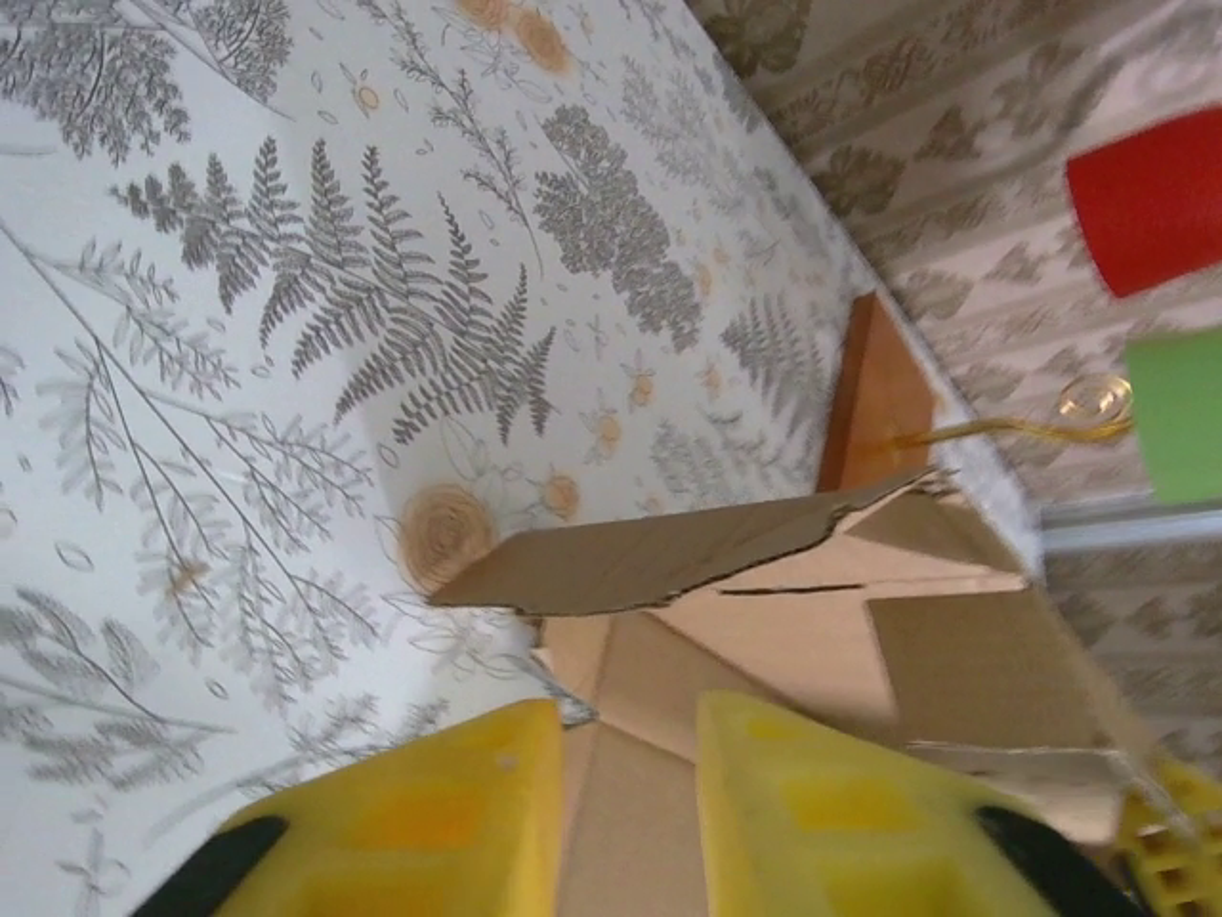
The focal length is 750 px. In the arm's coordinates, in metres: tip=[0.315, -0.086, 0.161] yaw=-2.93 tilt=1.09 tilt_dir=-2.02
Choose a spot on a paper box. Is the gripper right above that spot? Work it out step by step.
Paper box: at (923, 660)
Going straight down, the gripper lands at: (187, 726)
Error right in the image ≈ 0.130 m
Error up in the image ≈ 0.014 m
Image right, in the arm's axes = (cos(yaw), sin(yaw)) = (cos(-2.93), sin(-2.93)) = (-0.978, -0.210)
Image up, in the arm's axes = (-sin(yaw), cos(yaw)) = (0.210, -0.978)
Move = error right × image right + error up × image up = 0.130 × (-0.978, -0.210) + 0.014 × (0.210, -0.978) = (-0.124, -0.041) m
Goal = tip + move = (0.315, -0.086) + (-0.124, -0.041) = (0.191, -0.127) m
Distance to move = √((-0.124)² + (-0.041)²) = 0.131 m
Lined up (within 0.02 m)? 0.131 ≥ 0.02, so no
